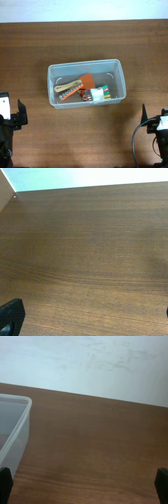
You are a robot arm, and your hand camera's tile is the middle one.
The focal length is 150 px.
Compare the depth of the spot at pixel column 72, row 228 and the spot at pixel column 89, row 292. Which is farther?
The spot at pixel column 72, row 228.
What is the depth value of the spot at pixel column 146, row 226? Roughly is fine. Spell it out.
Forty-three centimetres.
How far apart, point to point, are the spot at pixel column 58, row 243 and the spot at pixel column 96, row 224? Roughly is fine. Spell it out.
Thirteen centimetres.
20 centimetres — is the spot at pixel column 111, row 320 closer than that to the camera? Write 1 for yes and 0 for no.
0
Quick one: depth of the spot at pixel column 58, row 243? Roughly is fine. Spell it out.
Forty-seven centimetres.
Is it more than 100 centimetres from the camera to the spot at pixel column 96, row 224? Write 1 for yes and 0 for no.
0
How far does the camera sit from the spot at pixel column 65, row 176? Roughly is fine. Spell it out.
Sixty-one centimetres.
If I drew a straight line from the spot at pixel column 65, row 176 to the spot at pixel column 146, row 226, how long would it be? Roughly is fine. Spell it out.
Thirty-nine centimetres.
